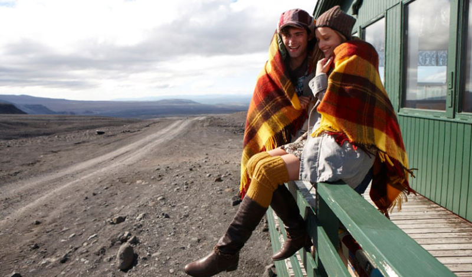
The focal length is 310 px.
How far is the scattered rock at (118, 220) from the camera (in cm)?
482.8
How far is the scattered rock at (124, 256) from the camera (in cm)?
368.9
